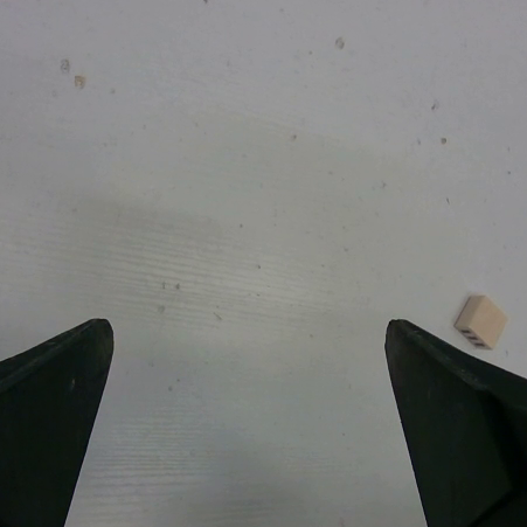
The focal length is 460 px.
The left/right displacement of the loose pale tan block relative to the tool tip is 0.17 m right.
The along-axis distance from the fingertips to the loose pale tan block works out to 0.13 m.
